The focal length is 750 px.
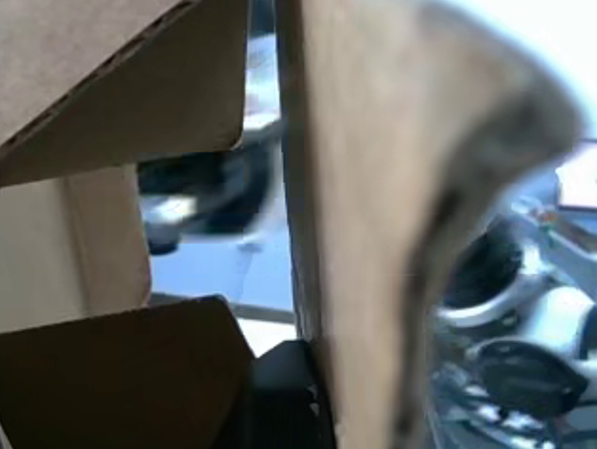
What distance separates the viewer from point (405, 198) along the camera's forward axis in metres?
0.059

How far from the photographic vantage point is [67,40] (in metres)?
0.054

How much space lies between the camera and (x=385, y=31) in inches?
2.66

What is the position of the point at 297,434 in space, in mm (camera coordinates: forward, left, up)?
(71, 0, -20)

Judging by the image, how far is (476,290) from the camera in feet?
1.373

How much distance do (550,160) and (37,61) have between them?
0.123ft

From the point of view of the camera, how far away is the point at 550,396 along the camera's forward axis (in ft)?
1.340

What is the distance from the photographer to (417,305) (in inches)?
2.31

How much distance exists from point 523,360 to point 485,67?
0.378 metres

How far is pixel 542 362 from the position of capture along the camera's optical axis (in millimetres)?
407

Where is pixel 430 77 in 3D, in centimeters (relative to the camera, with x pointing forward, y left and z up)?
(6.1, -1.0, 1.1)

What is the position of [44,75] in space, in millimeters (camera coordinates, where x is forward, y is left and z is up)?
(53, 18, 11)

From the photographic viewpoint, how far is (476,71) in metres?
0.058

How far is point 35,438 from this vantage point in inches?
5.06
